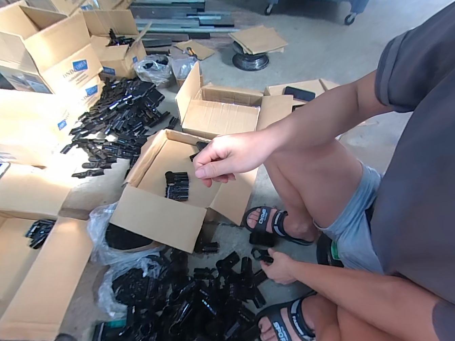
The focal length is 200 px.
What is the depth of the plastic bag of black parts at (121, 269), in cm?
61.7
